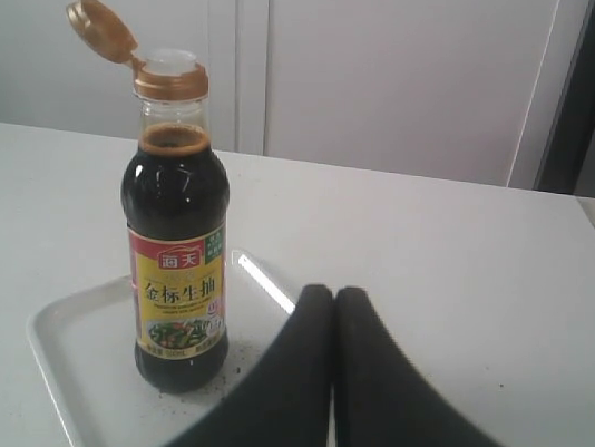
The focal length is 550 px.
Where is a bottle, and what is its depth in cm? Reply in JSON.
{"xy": [175, 183], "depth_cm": 32.6}
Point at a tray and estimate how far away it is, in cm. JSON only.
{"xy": [116, 419], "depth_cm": 37.6}
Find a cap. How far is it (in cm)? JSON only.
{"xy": [171, 76], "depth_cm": 30.7}
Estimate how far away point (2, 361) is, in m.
0.415
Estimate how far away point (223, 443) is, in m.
0.063
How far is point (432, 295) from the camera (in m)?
0.524
